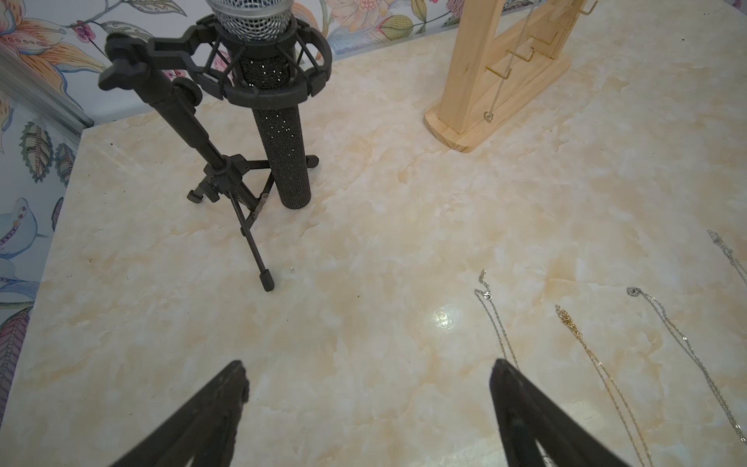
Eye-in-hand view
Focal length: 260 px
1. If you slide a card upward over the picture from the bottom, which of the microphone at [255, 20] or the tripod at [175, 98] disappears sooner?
the tripod
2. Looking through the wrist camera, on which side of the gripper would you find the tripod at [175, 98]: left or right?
left
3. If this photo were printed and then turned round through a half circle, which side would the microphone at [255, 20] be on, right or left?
right
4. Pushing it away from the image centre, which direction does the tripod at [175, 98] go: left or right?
left
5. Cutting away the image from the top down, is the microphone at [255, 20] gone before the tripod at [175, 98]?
yes
